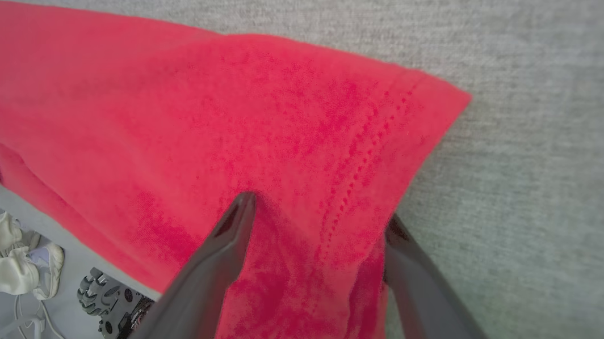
Input: What's the distance from my viewpoint to pixel (505, 8), in m?
Output: 0.074
Input: depth from camera for pixel (154, 128)
Use m.
Output: 0.132
Input: What's the camera depth reading for pixel (380, 45), in m?
Output: 0.089
Input: does pixel (131, 262) exceed 0.35 meters in distance from the camera
Output: no
Input: Distance from camera to pixel (398, 187): does it exceed 0.046 meters?
Output: yes
Input: Please tell me the depth of pixel (314, 265) as seen from the camera. Use m.
Output: 0.101
Input: How far apart, point to point, are pixel (131, 262) and pixel (380, 45), in m?
Output: 0.173
